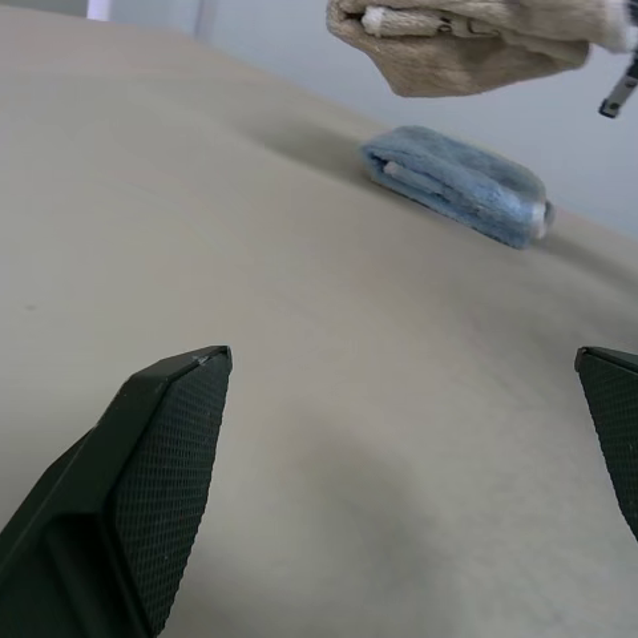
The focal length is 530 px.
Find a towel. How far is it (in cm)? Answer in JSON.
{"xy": [468, 40], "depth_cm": 28.6}
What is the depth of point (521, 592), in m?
0.14
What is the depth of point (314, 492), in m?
0.14
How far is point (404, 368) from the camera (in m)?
0.22
